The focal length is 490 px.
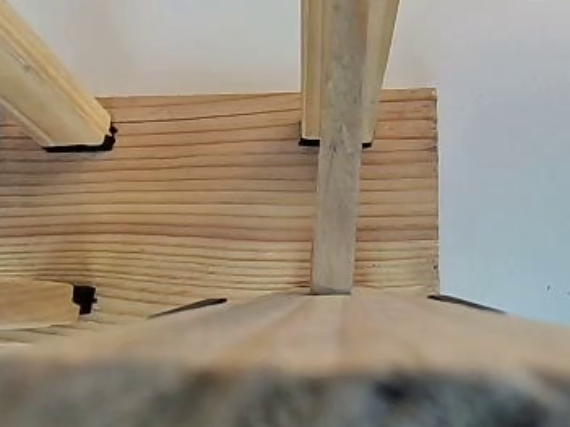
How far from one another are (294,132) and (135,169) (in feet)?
0.26

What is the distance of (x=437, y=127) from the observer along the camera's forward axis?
27.1cm

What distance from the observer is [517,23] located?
28.4 centimetres

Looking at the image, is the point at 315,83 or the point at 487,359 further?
the point at 315,83

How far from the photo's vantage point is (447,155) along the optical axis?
0.27m

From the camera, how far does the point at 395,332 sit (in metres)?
0.10

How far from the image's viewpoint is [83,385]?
9.3 cm

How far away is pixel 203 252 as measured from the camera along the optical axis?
0.747 feet

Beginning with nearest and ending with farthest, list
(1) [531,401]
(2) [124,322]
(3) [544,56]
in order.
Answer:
(1) [531,401]
(2) [124,322]
(3) [544,56]

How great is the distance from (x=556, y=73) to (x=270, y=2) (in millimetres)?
168

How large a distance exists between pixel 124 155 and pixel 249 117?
64mm

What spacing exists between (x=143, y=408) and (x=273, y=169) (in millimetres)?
163

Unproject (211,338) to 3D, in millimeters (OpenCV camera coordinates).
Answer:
(-15, 25, 97)

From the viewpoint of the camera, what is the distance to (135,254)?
23.3 centimetres

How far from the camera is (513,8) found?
0.943ft

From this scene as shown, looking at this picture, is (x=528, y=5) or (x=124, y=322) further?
(x=528, y=5)

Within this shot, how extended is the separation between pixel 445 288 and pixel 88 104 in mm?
190

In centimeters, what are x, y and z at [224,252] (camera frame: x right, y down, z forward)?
(-2.7, 1.8, 22.6)

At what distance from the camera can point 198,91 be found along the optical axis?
0.30 metres

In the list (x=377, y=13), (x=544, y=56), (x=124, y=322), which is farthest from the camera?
(x=544, y=56)

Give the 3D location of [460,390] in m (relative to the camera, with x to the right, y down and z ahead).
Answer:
(0.029, 0.029, 0.076)

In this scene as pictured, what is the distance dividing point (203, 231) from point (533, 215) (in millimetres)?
165

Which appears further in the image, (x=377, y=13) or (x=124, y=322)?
(x=124, y=322)
